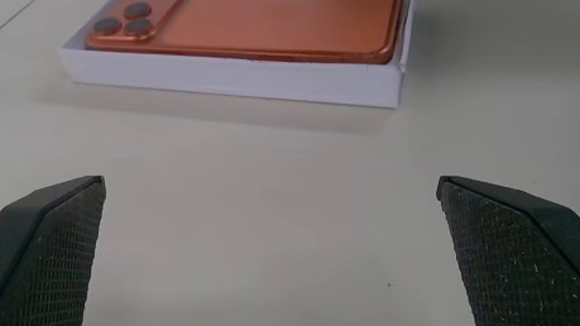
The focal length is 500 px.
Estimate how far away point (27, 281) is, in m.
0.066
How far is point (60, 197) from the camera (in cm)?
8.1
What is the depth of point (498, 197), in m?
0.082
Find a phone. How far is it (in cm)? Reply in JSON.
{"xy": [255, 19], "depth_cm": 24.8}
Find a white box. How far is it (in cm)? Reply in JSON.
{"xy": [317, 82], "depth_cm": 21.7}
